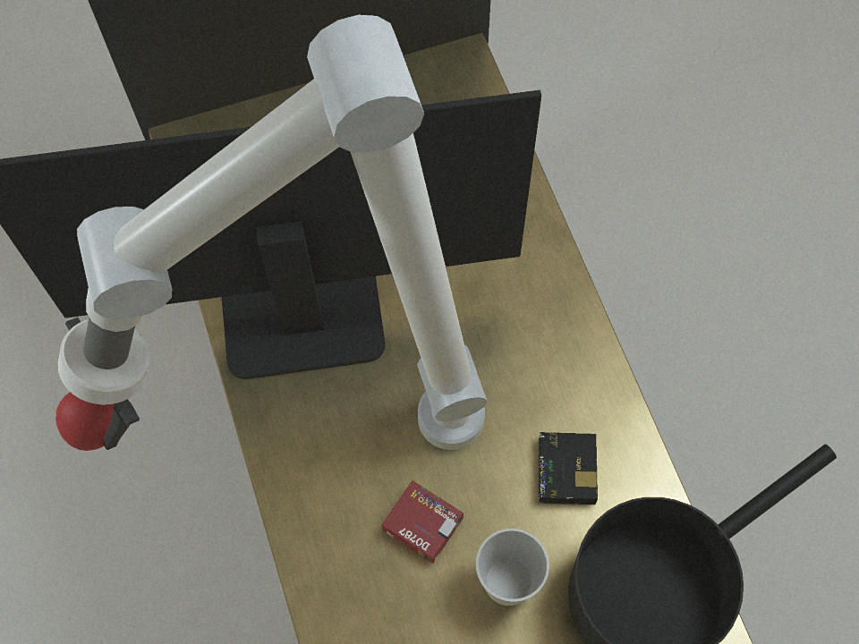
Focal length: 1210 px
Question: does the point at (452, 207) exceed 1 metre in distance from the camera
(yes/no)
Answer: yes

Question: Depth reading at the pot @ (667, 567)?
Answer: approximately 1.56 metres

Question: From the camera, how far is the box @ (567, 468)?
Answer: approximately 1.59 metres

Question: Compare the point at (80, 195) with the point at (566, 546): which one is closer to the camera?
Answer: the point at (80, 195)

